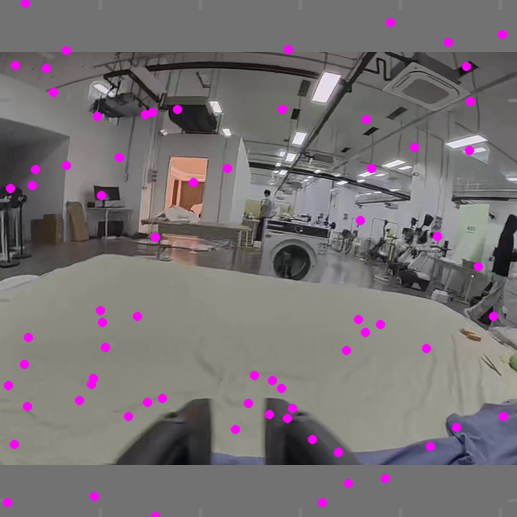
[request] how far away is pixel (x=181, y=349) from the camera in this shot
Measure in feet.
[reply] 1.6
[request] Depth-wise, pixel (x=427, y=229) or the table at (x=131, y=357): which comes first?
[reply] table at (x=131, y=357)
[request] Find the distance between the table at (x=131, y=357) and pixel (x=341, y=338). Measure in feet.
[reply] 1.8
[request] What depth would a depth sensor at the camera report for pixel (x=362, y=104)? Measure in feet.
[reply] 23.4
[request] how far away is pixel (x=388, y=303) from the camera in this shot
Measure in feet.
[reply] 3.6
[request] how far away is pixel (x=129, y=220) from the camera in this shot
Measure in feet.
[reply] 20.6
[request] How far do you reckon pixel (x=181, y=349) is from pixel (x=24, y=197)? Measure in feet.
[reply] 14.4
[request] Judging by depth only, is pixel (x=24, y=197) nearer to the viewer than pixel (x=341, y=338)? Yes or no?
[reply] no
